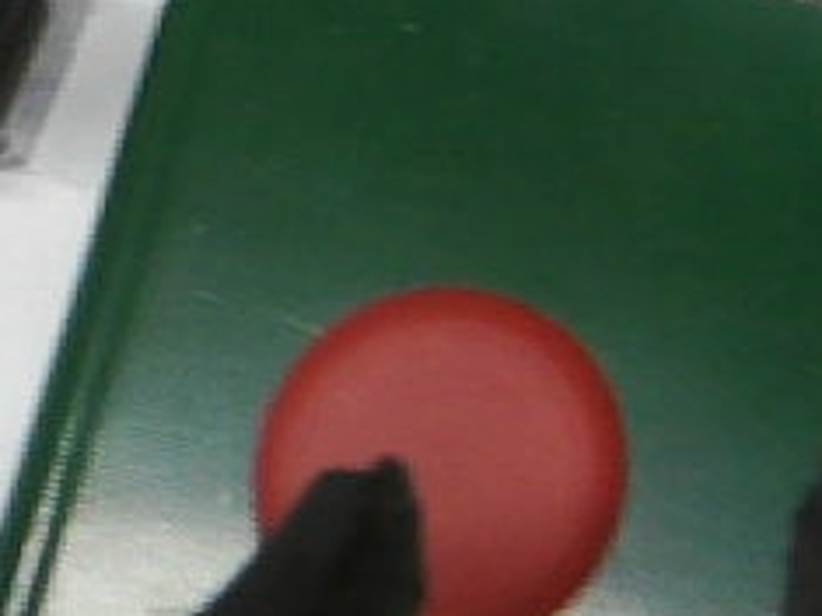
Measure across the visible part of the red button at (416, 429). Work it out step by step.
Actual size ≈ 3.8 cm
Opposite edges: (313, 347), (592, 569)
Apparent size = sqrt((592 - 313)^2 + (569 - 347)^2) = 357 px
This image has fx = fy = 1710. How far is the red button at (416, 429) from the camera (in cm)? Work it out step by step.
Distance = focal length * actual size / apparent size = 1710 * 3.8 / 357 = 18.2 cm
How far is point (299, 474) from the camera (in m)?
0.18
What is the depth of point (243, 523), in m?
0.24
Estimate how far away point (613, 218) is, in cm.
26.0
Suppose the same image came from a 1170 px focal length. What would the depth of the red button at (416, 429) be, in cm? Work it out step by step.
Distance = focal length * actual size / apparent size = 1170 * 3.8 / 357 = 12.5 cm
